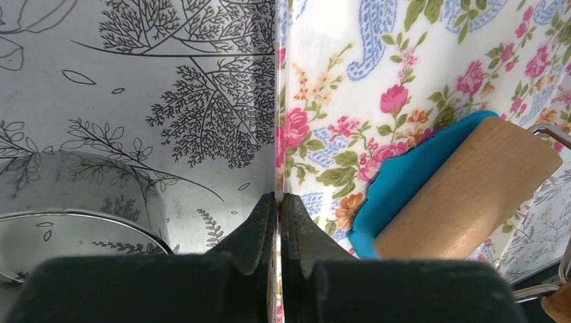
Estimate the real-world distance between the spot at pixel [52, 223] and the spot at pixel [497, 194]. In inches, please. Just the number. 7.7
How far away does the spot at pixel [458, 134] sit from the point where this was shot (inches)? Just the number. 6.9
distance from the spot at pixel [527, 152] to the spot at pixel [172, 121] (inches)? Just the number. 6.4
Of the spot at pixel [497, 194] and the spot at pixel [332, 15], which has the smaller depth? spot at pixel [332, 15]
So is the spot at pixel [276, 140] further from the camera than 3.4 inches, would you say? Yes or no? yes
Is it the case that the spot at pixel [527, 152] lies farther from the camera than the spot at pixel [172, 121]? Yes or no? yes
